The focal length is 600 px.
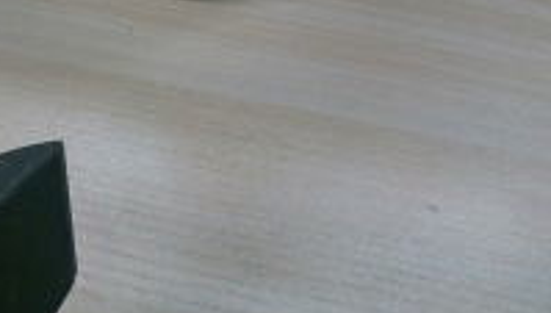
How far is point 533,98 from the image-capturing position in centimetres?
20.4

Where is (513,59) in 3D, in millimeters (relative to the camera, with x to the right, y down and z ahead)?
(86, -35, 213)

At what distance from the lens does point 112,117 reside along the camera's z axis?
21.1cm

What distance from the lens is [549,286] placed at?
0.17 meters

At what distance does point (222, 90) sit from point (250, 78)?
1.1cm

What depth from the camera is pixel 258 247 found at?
0.597 ft

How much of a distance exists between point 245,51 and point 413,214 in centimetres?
8.7

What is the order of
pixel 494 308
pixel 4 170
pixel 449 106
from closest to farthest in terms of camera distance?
1. pixel 4 170
2. pixel 494 308
3. pixel 449 106

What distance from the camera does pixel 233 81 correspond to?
0.22 metres

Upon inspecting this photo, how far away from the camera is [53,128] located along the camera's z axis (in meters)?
0.21

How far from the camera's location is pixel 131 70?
221 mm

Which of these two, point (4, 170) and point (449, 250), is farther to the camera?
point (449, 250)

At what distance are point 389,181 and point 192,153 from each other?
2.55 inches

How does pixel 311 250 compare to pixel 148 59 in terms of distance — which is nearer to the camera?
pixel 311 250

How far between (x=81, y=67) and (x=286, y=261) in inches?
4.23

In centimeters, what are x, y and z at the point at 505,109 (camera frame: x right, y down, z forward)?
(7.9, -1.6, 20.2)

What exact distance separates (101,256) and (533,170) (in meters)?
0.14

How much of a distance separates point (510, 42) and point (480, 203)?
0.07 meters

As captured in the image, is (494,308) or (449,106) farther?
(449,106)

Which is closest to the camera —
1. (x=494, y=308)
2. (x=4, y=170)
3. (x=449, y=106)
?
(x=4, y=170)

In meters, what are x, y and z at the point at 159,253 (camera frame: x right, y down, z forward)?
(-0.034, 0.029, 0.183)

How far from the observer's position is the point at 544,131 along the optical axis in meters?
0.20

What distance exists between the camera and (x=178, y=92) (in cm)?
21.4
